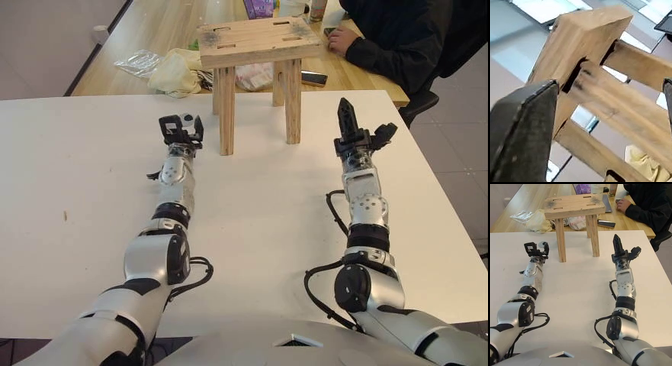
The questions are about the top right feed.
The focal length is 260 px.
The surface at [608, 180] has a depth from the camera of 13.6 inches.
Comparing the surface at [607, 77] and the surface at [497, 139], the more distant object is the surface at [607, 77].
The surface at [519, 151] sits 2.7 inches from the camera.
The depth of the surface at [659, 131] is 8.4 inches.
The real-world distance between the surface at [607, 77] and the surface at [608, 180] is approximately 6.8 inches.
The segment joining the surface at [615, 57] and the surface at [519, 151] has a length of 9.6 inches.
